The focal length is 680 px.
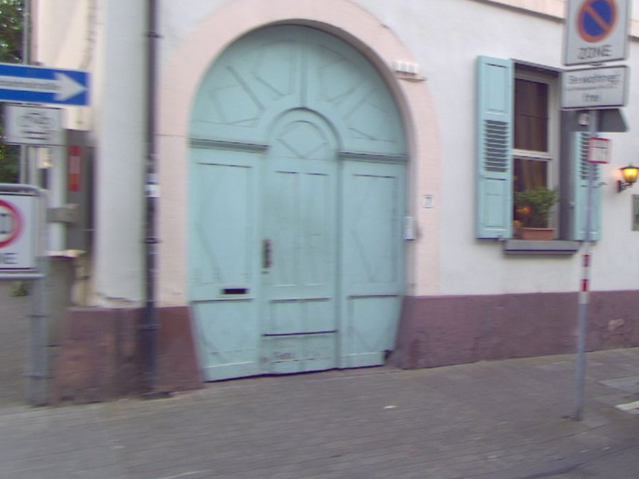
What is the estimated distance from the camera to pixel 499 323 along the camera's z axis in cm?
759

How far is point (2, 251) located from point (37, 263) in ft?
0.96

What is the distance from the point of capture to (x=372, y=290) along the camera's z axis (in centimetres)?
722

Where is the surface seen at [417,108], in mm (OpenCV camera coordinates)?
(1044, -1329, 7154)

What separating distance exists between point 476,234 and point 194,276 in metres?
3.08

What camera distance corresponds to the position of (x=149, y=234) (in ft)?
20.0

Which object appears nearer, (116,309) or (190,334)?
(116,309)

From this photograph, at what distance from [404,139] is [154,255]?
283cm

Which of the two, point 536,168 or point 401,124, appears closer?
point 401,124

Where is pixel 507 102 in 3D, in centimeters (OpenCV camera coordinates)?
(214, -151, 759)

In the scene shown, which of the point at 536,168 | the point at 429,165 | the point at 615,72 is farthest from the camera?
the point at 536,168

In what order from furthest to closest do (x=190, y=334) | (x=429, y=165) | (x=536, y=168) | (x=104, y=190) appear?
1. (x=536, y=168)
2. (x=429, y=165)
3. (x=190, y=334)
4. (x=104, y=190)

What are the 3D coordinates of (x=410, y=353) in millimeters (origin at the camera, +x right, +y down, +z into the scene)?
(953, 1147, 7084)

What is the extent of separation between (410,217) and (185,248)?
2.31m

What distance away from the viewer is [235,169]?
660 centimetres

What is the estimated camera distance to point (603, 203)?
8308 millimetres

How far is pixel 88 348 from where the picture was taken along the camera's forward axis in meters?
5.83

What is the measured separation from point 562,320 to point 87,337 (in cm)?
530

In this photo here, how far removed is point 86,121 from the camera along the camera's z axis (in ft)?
20.2

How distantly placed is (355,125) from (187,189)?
1.86 metres

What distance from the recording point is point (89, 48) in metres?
6.13

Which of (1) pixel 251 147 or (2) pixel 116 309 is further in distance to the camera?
(1) pixel 251 147

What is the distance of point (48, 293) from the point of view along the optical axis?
21.1 ft
